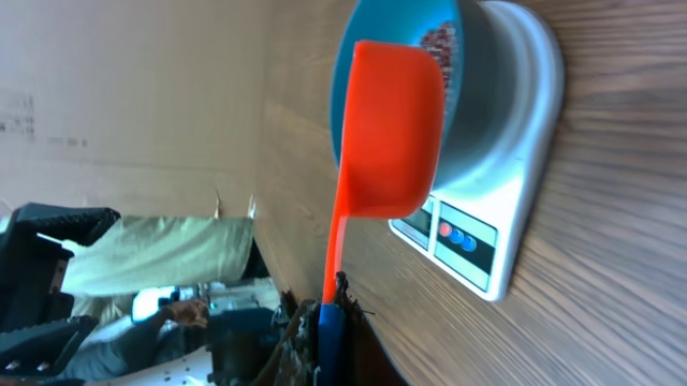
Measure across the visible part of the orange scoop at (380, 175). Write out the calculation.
Actual span ~ 2.9 cm
Edge pixels: (339, 171), (432, 182)
Span in pixels = sqrt((432 - 339)**2 + (182 - 171)**2) = 94 px
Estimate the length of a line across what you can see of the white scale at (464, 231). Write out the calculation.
Actual span ~ 20.3 cm
Edge pixels: (442, 269), (545, 24)
Span in pixels = sqrt((545 - 442)**2 + (269 - 24)**2) = 266 px
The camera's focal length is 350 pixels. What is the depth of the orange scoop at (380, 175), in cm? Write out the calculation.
Distance = focal length * actual span / span in pixels = 350 * 2.9 / 94 = 10.8 cm
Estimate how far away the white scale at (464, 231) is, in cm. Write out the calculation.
Distance = focal length * actual span / span in pixels = 350 * 20.3 / 266 = 26.7 cm
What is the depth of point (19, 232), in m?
0.297
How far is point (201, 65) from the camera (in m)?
0.873
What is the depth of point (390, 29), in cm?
29.7
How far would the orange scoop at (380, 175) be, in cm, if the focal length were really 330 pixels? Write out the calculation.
Distance = focal length * actual span / span in pixels = 330 * 2.9 / 94 = 10.2 cm
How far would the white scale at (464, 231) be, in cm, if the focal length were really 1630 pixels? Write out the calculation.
Distance = focal length * actual span / span in pixels = 1630 * 20.3 / 266 = 124.4 cm
